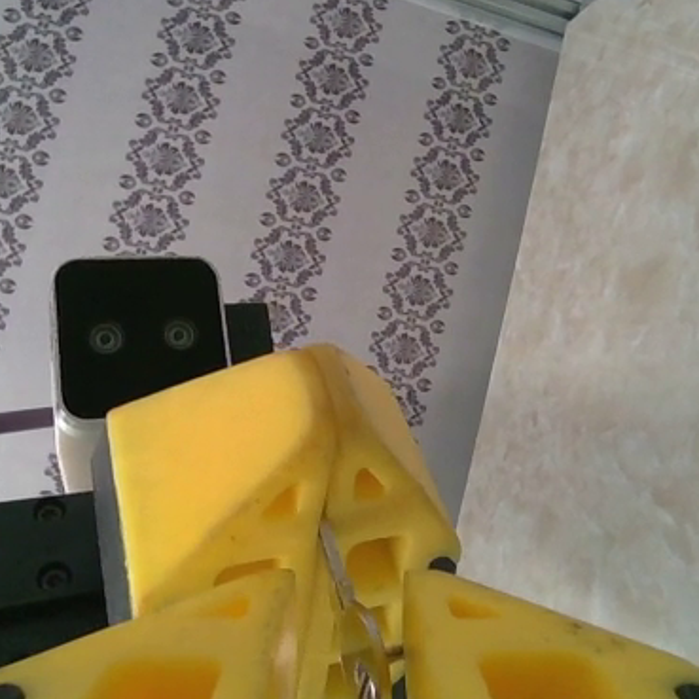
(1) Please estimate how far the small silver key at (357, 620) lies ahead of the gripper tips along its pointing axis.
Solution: 1.0 cm
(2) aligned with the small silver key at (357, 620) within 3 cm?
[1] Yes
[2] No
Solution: [1] Yes
